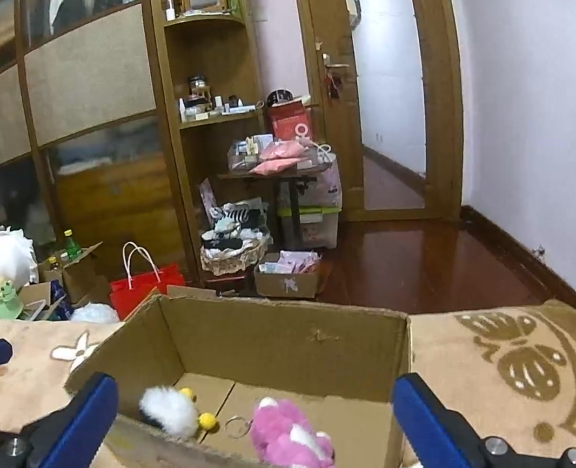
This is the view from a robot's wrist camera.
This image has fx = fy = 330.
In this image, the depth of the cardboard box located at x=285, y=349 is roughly 11.6 inches.
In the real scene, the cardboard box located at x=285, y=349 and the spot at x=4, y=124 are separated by 70.0 inches, point to point.
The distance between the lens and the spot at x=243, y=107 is 53.9 inches.
